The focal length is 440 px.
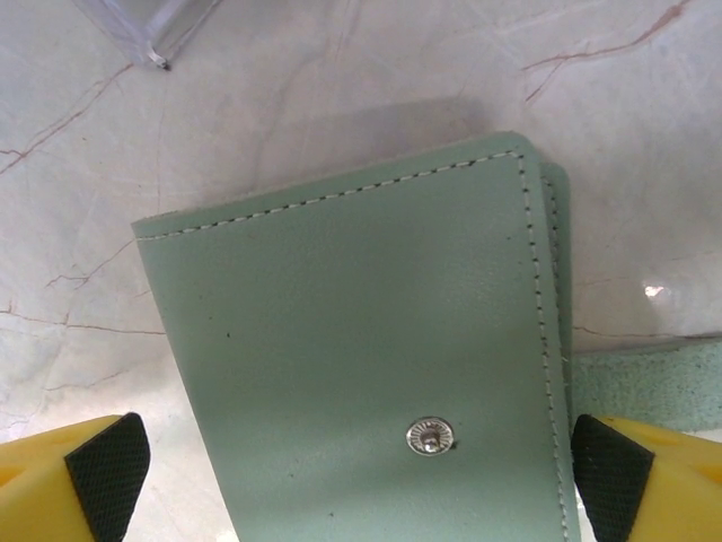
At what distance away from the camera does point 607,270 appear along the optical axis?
8.6 centimetres

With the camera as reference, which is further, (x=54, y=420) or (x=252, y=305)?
(x=54, y=420)

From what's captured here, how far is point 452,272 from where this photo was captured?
0.074 meters

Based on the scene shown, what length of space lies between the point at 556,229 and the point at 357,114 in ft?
0.139

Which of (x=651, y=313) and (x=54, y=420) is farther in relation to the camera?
(x=54, y=420)

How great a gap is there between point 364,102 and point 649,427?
0.080 meters

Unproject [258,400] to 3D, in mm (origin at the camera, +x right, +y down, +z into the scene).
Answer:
(-18, 24, 84)

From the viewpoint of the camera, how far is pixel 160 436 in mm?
114

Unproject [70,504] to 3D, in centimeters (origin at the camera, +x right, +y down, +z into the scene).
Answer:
(-4.5, 3.7, 7.0)

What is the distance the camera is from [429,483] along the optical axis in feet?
0.286

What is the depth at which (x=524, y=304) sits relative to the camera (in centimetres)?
7.5

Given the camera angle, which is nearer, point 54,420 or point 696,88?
point 696,88

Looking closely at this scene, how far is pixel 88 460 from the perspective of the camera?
7.5cm

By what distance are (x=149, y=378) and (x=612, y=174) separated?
111 millimetres

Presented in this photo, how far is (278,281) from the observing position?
3.01 inches

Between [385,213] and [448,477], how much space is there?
53 millimetres

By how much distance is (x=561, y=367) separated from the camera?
3.09 inches
